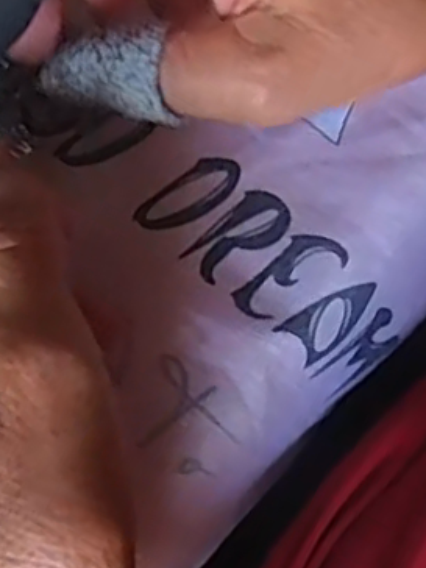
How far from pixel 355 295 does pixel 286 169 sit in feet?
0.15

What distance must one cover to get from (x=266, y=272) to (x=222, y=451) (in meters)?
0.06

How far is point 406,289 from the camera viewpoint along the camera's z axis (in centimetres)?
28.8

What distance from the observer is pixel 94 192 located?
10.82 inches

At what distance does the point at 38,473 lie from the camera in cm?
18.0

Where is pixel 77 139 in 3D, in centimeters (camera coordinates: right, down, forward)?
(-4.4, -4.6, 28.2)

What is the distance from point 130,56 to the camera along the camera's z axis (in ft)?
0.77

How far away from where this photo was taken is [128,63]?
0.771 ft

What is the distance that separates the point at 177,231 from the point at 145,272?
1.7 cm

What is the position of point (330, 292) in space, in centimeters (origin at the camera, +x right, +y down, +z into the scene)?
(3.6, 0.3, 27.0)

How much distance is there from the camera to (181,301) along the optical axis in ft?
0.87

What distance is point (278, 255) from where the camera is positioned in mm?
272

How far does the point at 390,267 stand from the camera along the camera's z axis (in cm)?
28.0

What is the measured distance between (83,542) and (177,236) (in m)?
0.12

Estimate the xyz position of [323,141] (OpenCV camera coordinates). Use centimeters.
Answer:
(3.5, -4.5, 28.5)

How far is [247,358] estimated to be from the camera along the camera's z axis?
0.26 metres
